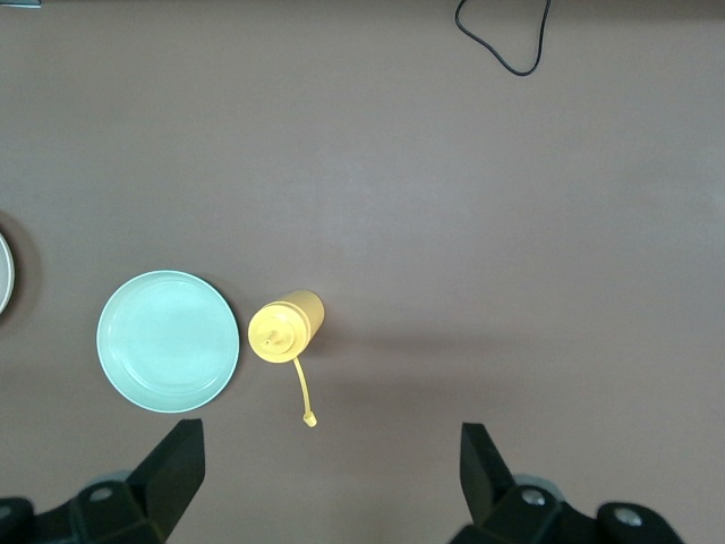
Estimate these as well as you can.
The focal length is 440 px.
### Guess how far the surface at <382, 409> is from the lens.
About 62.3 cm.

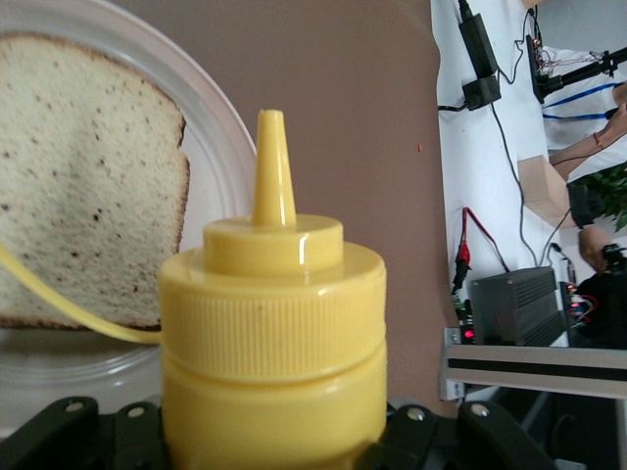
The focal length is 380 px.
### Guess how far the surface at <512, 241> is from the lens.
About 69.4 cm.

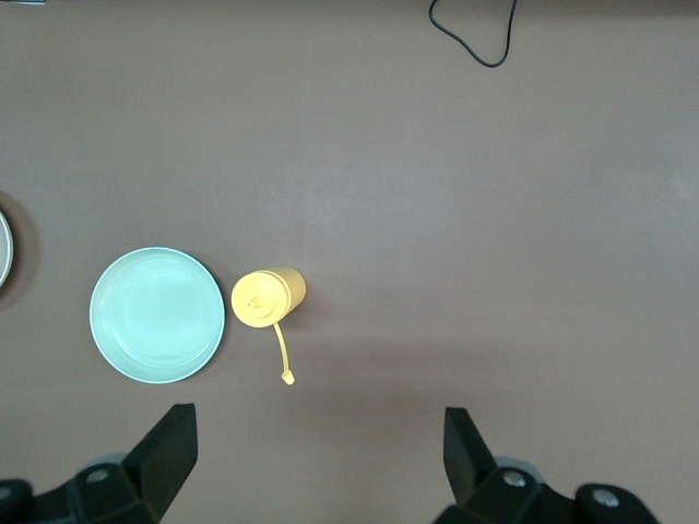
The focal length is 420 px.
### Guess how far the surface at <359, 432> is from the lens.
About 62.9 cm.

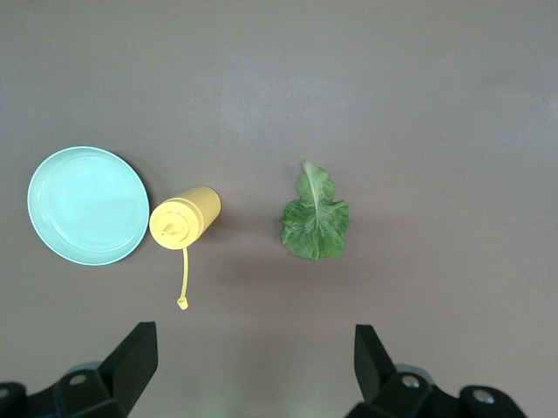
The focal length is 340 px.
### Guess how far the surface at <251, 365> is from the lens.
About 63.0 cm.

